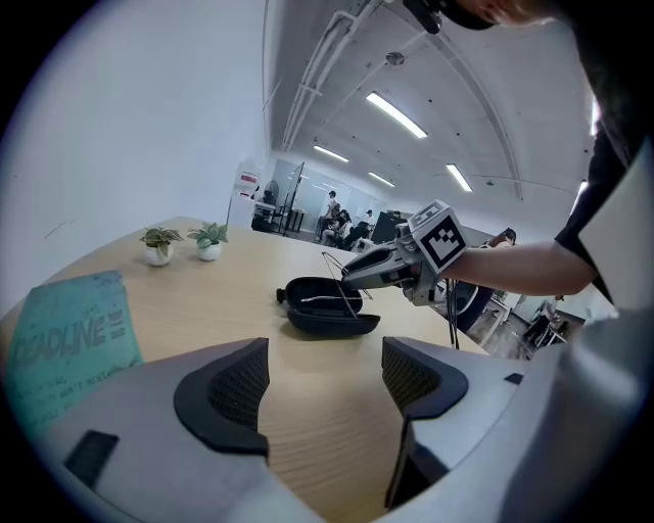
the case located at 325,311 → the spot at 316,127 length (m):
5.47
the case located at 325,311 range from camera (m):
0.28
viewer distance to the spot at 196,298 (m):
0.20
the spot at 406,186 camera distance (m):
4.57
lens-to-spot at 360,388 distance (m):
0.16
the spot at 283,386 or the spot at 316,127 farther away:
spot at 316,127
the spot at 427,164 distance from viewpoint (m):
3.71
